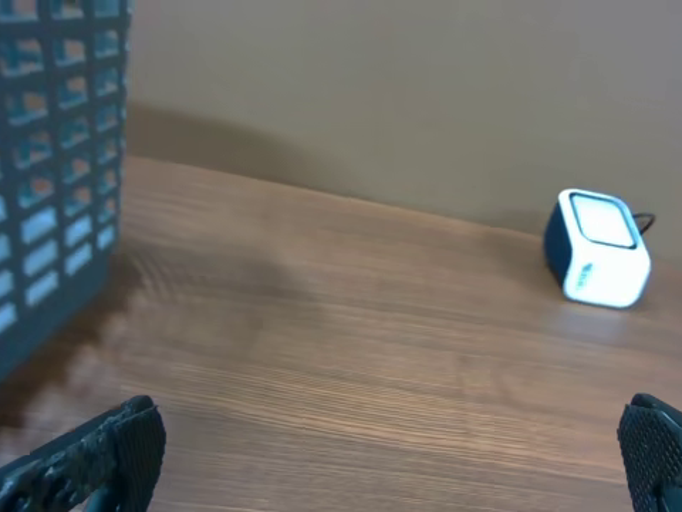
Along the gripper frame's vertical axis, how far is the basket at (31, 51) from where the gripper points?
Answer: 2.5 inches up.
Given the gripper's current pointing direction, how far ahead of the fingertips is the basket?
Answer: Approx. 6.7 inches.
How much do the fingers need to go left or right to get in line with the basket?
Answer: 6.8 inches to the left.
